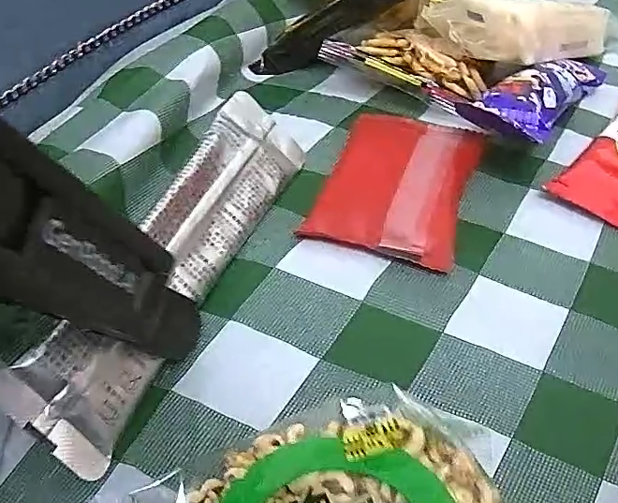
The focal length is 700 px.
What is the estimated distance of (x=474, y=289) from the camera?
230 mm

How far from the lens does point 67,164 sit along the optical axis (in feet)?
0.862

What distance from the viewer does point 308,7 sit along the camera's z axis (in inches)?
16.54

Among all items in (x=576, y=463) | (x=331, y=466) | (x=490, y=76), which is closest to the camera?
(x=331, y=466)

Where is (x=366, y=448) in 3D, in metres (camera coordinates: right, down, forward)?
(0.010, 0.034, 0.119)

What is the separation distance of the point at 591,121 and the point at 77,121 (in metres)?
0.236

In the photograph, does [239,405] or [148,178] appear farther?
[148,178]

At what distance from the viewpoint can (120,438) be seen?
0.631 feet

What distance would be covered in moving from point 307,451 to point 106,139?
190 millimetres

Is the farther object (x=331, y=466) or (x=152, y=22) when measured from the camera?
(x=152, y=22)

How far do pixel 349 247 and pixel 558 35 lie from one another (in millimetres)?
148

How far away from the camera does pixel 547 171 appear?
28.1 centimetres

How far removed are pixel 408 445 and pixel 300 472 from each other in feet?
0.065

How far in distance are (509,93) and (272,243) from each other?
0.366 ft

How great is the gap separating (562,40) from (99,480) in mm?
268

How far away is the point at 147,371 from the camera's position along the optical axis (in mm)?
200

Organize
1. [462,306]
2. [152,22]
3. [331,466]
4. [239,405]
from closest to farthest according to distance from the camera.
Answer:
1. [331,466]
2. [239,405]
3. [462,306]
4. [152,22]

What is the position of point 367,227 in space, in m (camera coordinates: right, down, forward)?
(0.020, -0.009, 0.247)

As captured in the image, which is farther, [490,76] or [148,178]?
[490,76]

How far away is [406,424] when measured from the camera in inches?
4.89

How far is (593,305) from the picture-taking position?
8.74 inches

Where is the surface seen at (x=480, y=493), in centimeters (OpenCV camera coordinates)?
(3.0, 4.2, 11.5)

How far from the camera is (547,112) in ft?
0.906
